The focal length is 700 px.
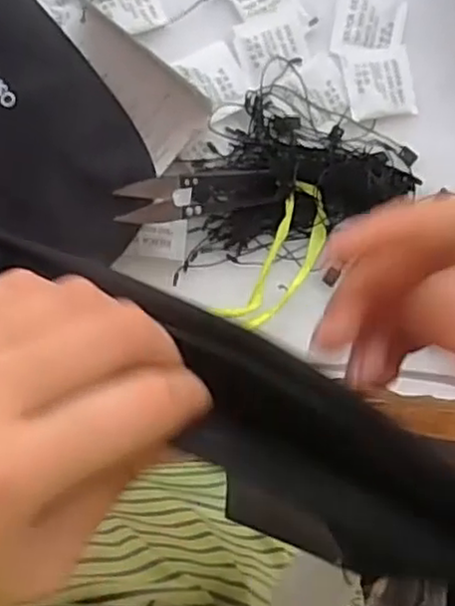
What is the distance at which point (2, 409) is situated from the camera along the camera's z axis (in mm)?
155

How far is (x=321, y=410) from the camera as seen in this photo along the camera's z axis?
0.197 meters

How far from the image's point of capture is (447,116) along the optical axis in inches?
16.44

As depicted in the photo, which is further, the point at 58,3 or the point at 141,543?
the point at 58,3

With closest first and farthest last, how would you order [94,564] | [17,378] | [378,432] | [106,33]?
1. [17,378]
2. [378,432]
3. [94,564]
4. [106,33]

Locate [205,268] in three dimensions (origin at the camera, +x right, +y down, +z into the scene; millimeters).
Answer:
(-12, -19, 378)

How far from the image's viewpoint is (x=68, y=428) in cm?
16.0

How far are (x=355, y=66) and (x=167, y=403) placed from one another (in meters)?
0.285

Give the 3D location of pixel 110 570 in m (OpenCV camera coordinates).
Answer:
(-0.052, 0.119, 0.305)

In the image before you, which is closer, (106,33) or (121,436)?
(121,436)

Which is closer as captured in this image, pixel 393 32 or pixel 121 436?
pixel 121 436

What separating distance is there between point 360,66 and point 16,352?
0.983 ft

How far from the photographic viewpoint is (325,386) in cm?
19.4

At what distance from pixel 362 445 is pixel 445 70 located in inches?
11.57

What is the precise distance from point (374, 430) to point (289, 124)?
22.9cm

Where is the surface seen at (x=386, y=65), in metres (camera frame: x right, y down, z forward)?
(0.090, -0.135, 0.400)

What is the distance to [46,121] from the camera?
1.057 ft

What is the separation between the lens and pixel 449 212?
184mm

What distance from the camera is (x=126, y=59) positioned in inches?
14.46

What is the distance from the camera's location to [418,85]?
0.411m

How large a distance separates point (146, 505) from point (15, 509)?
8.38 inches

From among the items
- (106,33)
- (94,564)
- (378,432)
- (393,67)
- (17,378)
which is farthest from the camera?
(393,67)

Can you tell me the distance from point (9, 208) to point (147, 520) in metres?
0.169
